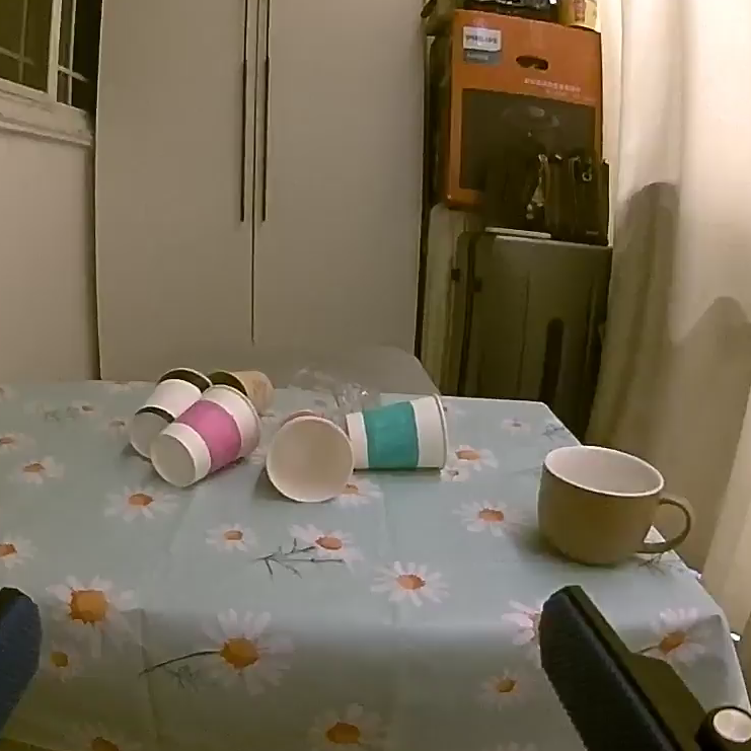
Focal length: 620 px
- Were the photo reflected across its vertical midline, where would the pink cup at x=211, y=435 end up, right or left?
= right
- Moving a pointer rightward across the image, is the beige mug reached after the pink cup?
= yes
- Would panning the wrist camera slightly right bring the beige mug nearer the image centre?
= yes
